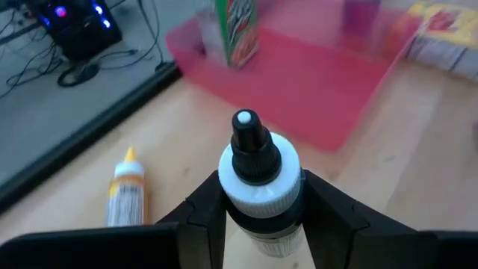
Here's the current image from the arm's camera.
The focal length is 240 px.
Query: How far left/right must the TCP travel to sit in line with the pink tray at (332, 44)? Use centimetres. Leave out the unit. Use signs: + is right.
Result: +12.1
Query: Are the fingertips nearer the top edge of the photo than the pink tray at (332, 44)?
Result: no
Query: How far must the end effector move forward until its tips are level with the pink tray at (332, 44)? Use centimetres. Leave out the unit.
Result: 27.6
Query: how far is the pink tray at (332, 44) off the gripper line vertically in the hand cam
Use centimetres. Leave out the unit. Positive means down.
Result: -6.3
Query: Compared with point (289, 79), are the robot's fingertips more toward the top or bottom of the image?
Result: bottom
